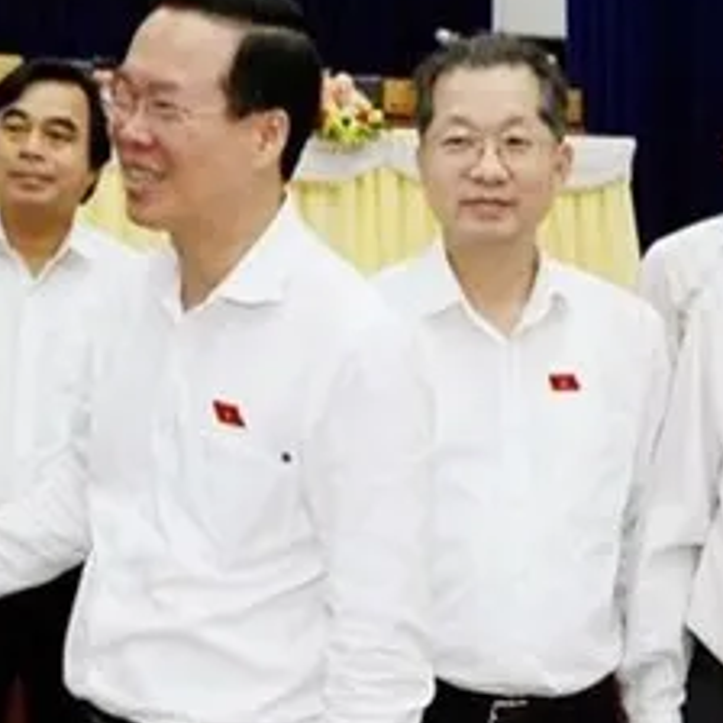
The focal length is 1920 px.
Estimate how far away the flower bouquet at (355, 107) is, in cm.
611.3
